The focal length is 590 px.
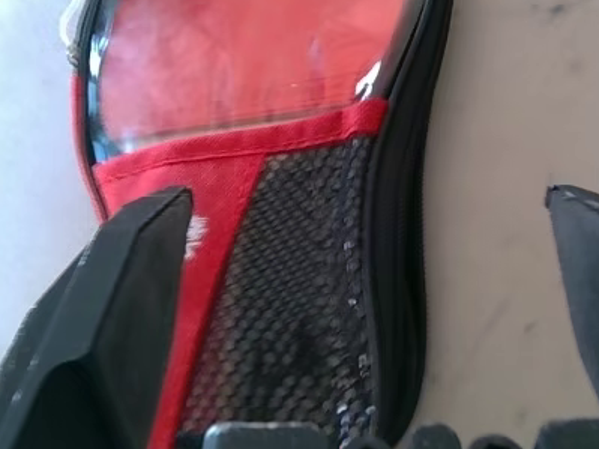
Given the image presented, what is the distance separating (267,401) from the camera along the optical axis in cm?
17.0

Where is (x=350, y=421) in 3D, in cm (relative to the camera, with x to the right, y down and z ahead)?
(1.4, 5.1, 15.9)

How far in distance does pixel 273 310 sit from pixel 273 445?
11.4 cm

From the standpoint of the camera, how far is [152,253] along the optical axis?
0.10 meters

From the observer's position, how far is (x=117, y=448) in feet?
0.28

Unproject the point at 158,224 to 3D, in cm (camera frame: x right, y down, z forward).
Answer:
(-2.4, 0.0, 10.0)

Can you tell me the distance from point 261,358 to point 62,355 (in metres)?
0.10

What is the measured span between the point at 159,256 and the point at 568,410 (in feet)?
0.42

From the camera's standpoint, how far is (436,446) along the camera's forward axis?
0.210 ft

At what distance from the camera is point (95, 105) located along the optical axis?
0.27m

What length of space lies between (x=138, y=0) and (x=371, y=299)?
0.20 m

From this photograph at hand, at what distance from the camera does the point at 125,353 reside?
84 millimetres

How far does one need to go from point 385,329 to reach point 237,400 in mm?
47

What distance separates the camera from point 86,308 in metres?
0.08

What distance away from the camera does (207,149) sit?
0.21m

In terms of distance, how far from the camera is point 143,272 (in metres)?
0.09

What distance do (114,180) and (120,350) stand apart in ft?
0.53

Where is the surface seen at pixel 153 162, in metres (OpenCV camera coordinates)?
(-0.055, -0.023, 0.224)
